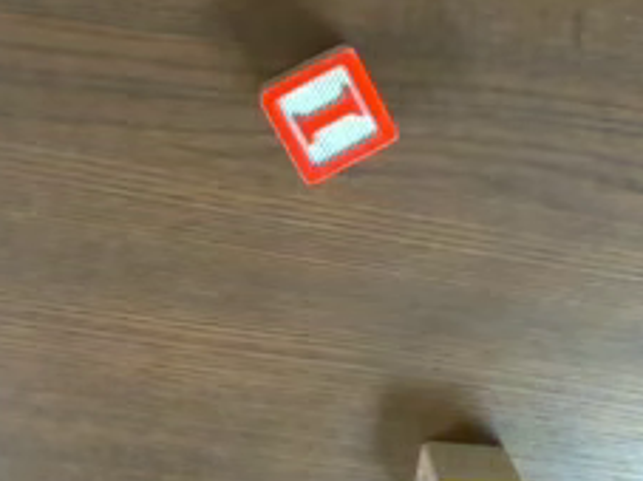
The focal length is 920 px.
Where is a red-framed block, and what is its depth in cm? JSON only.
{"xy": [321, 103], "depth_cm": 26.2}
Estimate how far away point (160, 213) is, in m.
0.29
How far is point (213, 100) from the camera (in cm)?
28.8
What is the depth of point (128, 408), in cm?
30.1
